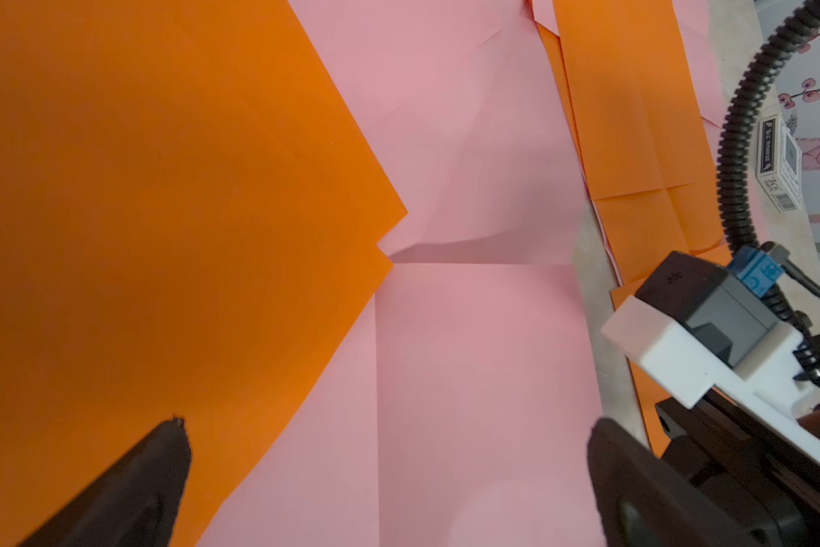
1. Would a move to the left bring the gripper in line with the orange sheet located at (109, 205)? Return a boolean.
True
2. How far does the pink sheet located at (490, 408) sit to either side of the jaws? Reply in plain English.
Roughly 5cm to the right.
3. Does the robot need to move its hand up or down, as its camera sees things, to point at the orange sheet located at (109, 205)? Reply in plain English.
Up, in the camera frame.
4. How far forward is the orange sheet located at (109, 205), measured from the fingertips along where the gripper points? Reply in plain English.
Roughly 6cm ahead of the tips.
5. How much reach is still needed along the approach axis to get level with the pink sheet located at (490, 408)? Reply in plain English.
8cm forward.
